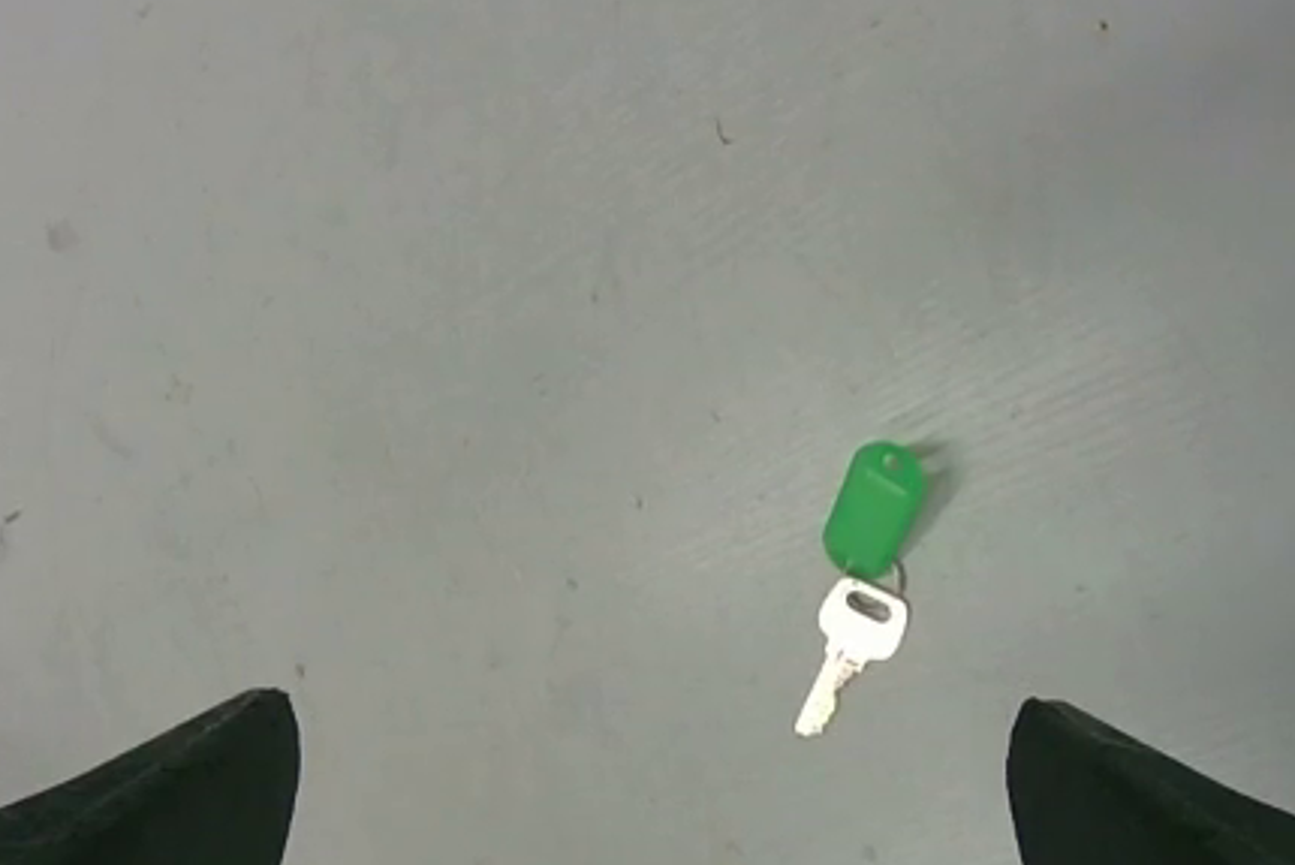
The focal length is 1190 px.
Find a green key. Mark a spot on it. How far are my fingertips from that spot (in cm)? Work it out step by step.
Where the fingertips would meet: pixel (651, 712), depth: about 14.9 cm
Green key: pixel (883, 489), depth: about 32.9 cm
Forward = object depth - fingertip depth = 32.9 - 14.9 = 18.0 cm
Right of the fingertips: about 6.1 cm
Down from the fingertips: about -3.9 cm
Total distance = sqrt(forward^2 + right^2 + down^2) = sqrt(18.0^2 + 6.1^2 + (-3.9)^2) = 19.4 cm
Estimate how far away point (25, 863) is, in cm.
8.8
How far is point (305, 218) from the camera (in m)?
0.445
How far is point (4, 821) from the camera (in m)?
0.096
